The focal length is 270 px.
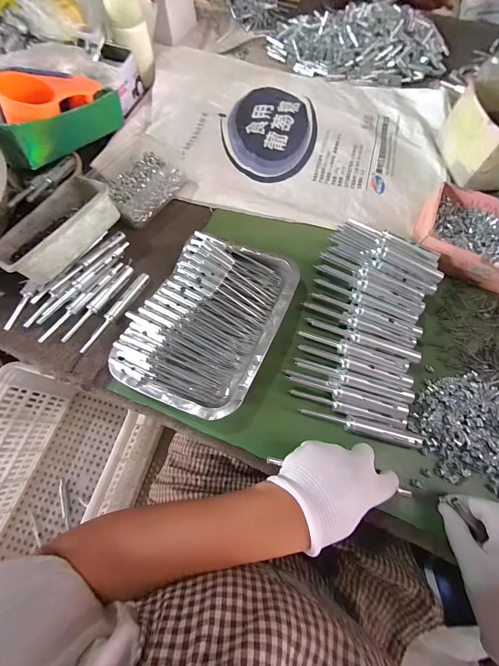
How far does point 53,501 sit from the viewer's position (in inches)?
31.45

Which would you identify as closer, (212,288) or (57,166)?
(212,288)

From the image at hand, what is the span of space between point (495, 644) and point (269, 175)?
0.647 m

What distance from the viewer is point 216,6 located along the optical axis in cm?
72.8

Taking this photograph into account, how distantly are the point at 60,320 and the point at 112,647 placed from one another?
14.23 inches

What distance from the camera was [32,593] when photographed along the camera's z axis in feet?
0.646

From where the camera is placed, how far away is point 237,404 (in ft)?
1.031

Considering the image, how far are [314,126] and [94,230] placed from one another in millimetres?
472

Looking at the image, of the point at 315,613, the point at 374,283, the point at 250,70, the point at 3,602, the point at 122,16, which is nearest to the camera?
the point at 3,602

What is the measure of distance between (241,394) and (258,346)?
0.069 meters

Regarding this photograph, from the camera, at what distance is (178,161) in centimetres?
49.9

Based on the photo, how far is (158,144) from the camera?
0.514 meters

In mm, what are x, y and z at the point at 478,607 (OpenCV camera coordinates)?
(205, 246, 244)

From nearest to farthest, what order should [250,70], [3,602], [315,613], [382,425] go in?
1. [3,602]
2. [315,613]
3. [382,425]
4. [250,70]

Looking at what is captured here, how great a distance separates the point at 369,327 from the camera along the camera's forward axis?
14.58 inches

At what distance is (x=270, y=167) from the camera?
0.519 meters

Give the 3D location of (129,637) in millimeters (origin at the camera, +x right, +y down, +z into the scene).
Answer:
(-78, 199, 179)

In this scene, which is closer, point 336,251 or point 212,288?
point 212,288

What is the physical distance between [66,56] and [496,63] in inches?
31.58

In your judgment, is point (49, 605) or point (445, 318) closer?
point (49, 605)

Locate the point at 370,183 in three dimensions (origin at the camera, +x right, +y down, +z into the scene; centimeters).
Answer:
(22.1, -27.3, 49.9)

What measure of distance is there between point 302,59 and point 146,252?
0.624 m

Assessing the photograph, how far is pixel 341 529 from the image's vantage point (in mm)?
240
